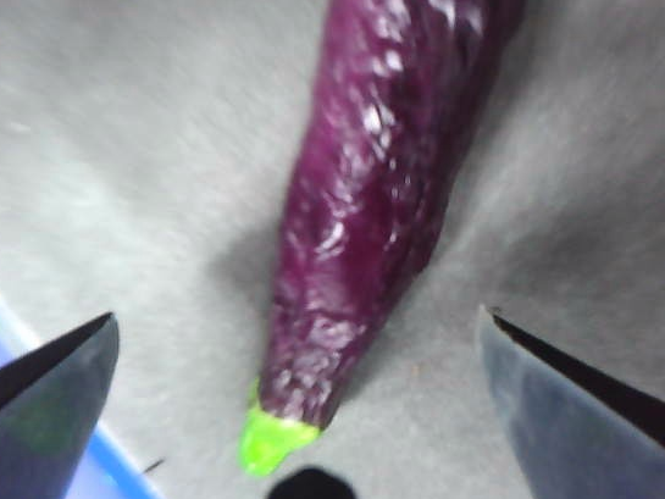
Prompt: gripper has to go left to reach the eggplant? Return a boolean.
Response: False

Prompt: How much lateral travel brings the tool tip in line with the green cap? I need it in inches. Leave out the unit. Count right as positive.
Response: -0.3

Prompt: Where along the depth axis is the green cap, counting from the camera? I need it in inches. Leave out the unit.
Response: 5.3

